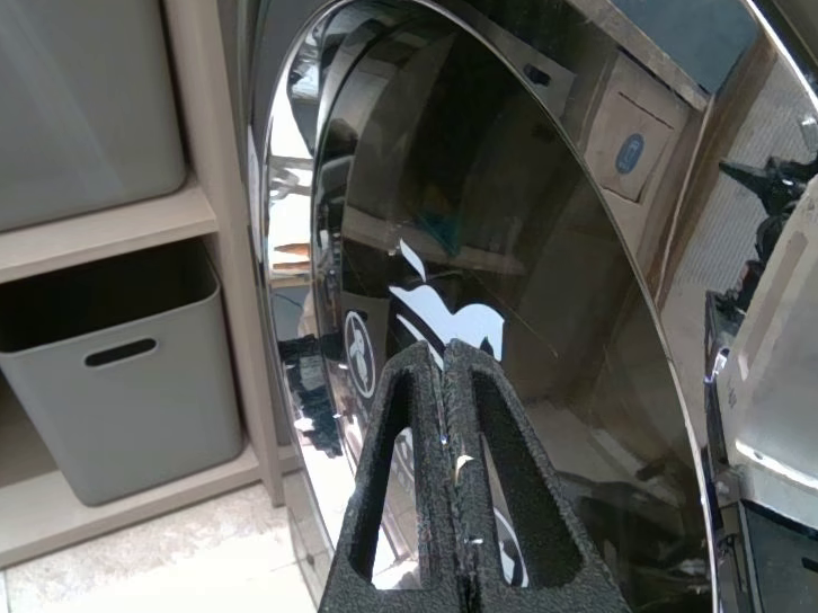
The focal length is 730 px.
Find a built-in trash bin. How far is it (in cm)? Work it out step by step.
Location: (103, 361)
Endpoints: (20, 402), (227, 351)
Size in the image = √((227 − 20)² + (402 − 351)²) = 213 px
Physical size ≈ 23.6 cm
Distance = focal length × physical size ÷ size in the image = 730 × 23.6 ÷ 213 = 80.9 cm
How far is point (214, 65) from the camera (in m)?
0.591
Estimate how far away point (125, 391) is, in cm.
85.4
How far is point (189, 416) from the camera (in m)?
0.929
